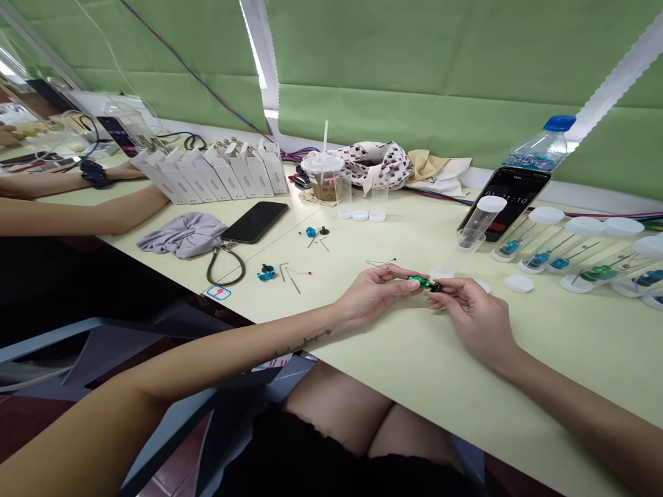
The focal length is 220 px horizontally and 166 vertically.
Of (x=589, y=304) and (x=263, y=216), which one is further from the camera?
(x=263, y=216)

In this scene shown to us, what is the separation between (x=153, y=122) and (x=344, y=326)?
1.36 metres

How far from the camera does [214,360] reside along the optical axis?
0.814ft

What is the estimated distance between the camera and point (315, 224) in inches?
18.53

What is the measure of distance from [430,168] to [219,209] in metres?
0.51

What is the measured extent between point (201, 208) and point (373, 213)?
42.1 cm

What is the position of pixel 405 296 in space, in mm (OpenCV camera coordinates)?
(108, 93, 310)

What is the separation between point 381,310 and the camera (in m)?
0.30

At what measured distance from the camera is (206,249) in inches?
17.18

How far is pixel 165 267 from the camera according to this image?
0.42 m

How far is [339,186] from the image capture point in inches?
19.63

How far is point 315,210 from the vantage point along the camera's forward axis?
1.683 ft

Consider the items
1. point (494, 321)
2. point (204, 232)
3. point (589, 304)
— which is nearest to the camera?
point (494, 321)

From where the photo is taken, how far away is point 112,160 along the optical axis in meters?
0.87

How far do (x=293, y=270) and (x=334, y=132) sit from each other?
51.9cm

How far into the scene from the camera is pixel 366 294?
271mm

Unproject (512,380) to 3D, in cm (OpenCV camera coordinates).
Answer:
(19.1, 18.5, 21.3)

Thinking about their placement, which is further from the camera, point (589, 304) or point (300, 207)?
point (300, 207)

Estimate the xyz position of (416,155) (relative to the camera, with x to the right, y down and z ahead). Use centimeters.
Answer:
(20.2, -29.2, 50.5)

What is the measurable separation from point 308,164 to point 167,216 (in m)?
0.38

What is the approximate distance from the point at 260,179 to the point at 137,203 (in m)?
0.28

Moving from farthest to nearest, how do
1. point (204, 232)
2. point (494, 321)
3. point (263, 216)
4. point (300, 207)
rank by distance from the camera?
point (263, 216) → point (300, 207) → point (204, 232) → point (494, 321)

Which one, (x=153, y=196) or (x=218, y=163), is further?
(x=153, y=196)
